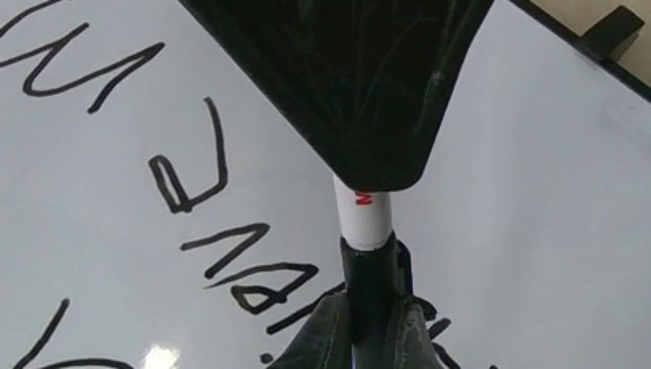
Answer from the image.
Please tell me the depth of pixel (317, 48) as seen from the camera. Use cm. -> approx. 9.2 centimeters
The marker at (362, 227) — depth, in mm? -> approx. 126 millimeters
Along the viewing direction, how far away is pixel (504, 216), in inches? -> approx. 9.6 inches
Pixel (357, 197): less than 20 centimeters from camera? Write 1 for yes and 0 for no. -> 1
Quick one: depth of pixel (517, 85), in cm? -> approx. 26.5 centimeters
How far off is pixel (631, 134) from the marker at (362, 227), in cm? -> approx. 17.0 centimeters
